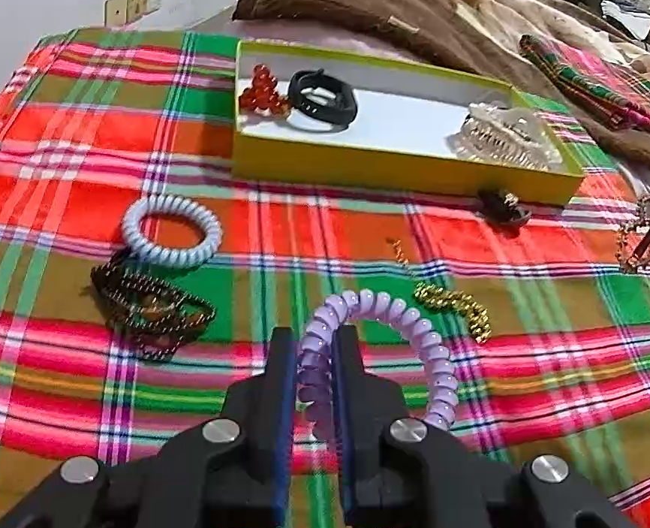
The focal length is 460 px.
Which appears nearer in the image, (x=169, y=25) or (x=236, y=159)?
(x=236, y=159)

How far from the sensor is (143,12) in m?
1.10

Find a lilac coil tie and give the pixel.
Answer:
[392,342]

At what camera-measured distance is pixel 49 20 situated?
2.563 ft

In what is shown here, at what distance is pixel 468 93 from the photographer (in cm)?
41.7

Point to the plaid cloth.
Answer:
[580,417]

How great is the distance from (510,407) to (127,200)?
9.24 inches

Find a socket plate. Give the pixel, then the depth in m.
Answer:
(133, 2), 1.036 m

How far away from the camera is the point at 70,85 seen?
1.016ft

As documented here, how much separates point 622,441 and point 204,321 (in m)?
0.23

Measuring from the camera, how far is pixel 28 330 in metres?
0.18

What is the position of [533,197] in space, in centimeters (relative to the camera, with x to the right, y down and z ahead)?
(16.3, -4.9, 33.3)

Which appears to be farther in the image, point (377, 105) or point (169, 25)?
point (169, 25)

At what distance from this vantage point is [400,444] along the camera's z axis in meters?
0.08

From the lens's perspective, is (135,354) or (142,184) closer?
(135,354)

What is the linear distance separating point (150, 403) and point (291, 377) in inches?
4.19

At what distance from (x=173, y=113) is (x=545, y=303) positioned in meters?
0.29

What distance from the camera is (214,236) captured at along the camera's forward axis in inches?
9.36

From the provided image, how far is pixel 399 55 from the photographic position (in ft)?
1.68

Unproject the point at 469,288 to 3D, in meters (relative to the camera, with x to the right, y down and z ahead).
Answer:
(0.084, 0.015, 0.259)
